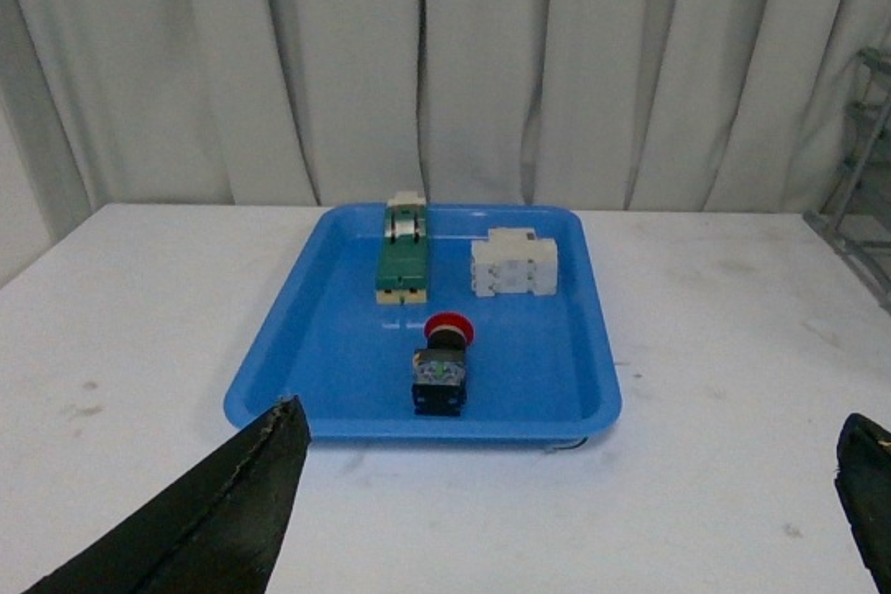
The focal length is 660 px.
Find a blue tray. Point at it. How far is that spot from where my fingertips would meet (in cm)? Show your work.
Where the fingertips would meet: at (560, 408), depth ≈ 10.2 cm
Blue tray: at (329, 346), depth ≈ 53.0 cm
Ahead = object depth − fingertip depth = 53.0 − 10.2 = 42.8 cm
Right of the fingertips ≈ -14.9 cm
Down from the fingertips ≈ 4.0 cm
Total distance = √(ahead² + right² + down²) = √(42.8² + (-14.9)² + 4.0²) = 45.5 cm
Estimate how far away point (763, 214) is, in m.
0.754
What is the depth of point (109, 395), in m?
0.477
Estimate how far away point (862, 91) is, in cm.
65.6
